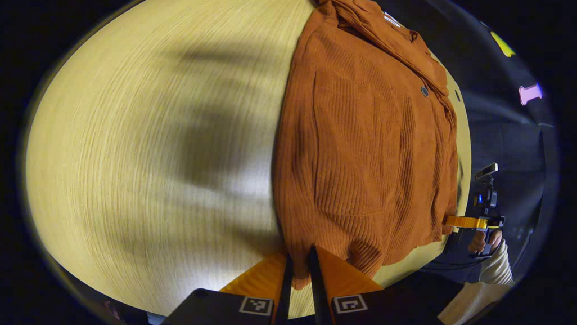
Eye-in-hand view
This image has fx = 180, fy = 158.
| the shirt at (368, 139) ↔ the point at (247, 164) distance | 0.104m |
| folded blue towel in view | no |
| the point at (258, 76) camera distance | 0.112m |
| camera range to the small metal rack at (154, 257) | not in frame |
| the point at (329, 245) distance to camera | 0.126m |
